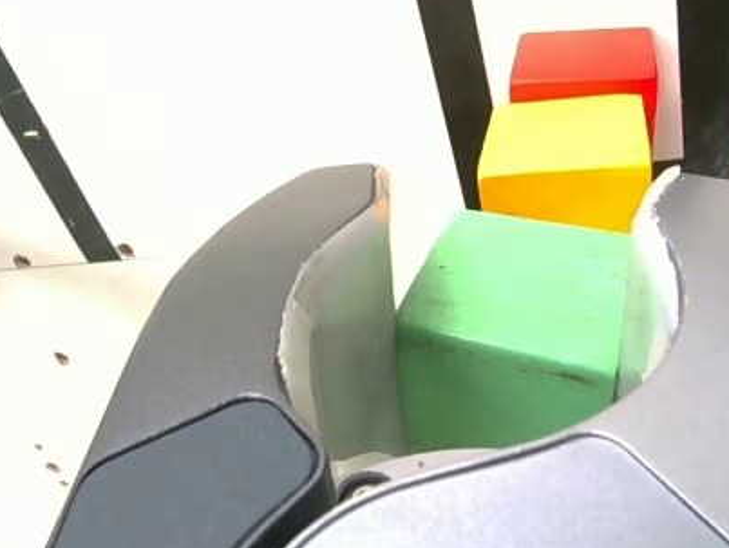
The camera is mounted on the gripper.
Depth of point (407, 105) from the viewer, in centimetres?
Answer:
25.1 centimetres
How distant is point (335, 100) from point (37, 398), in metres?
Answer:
0.291 metres
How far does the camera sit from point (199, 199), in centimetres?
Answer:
30.3 centimetres
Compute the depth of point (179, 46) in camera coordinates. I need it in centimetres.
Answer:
26.0 centimetres
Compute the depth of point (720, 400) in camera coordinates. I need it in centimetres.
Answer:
6.4 centimetres
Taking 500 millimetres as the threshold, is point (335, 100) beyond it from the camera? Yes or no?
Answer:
No
